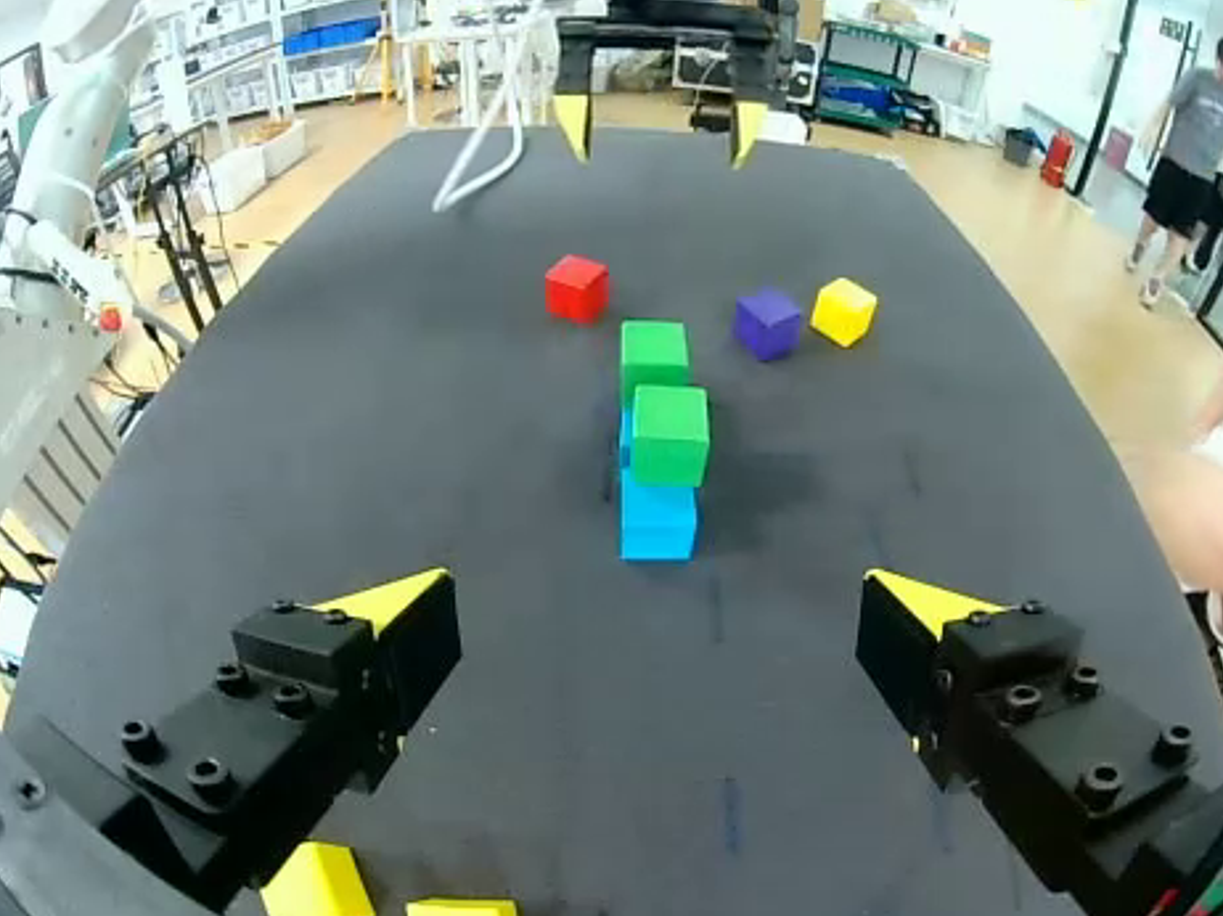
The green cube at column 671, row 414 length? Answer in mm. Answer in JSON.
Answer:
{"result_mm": 40}
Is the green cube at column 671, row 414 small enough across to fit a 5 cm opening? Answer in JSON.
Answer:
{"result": true}
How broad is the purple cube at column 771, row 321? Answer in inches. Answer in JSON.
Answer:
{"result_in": 1.6}
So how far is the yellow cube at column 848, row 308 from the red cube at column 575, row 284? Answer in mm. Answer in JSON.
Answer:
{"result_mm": 176}
